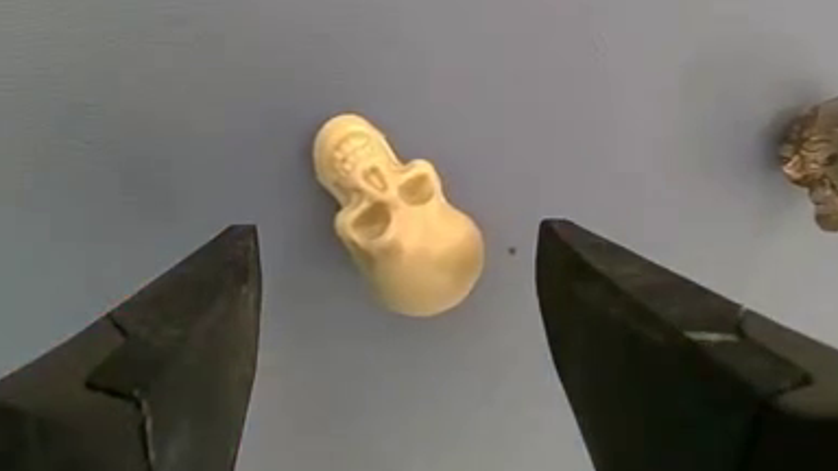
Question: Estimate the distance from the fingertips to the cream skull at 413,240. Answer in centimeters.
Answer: 0.6 centimeters

